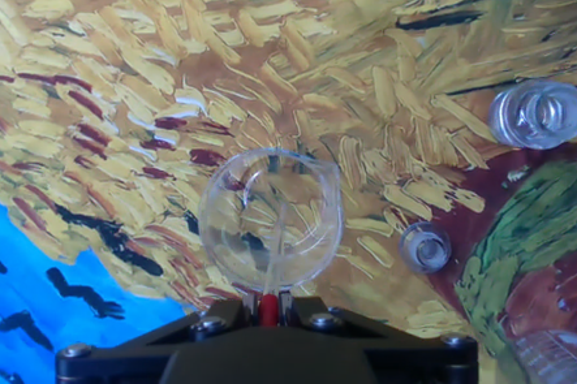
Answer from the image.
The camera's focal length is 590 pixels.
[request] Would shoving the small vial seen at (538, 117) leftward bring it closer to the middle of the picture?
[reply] yes
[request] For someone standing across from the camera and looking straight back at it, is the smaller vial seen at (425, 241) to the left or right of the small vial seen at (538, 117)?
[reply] right
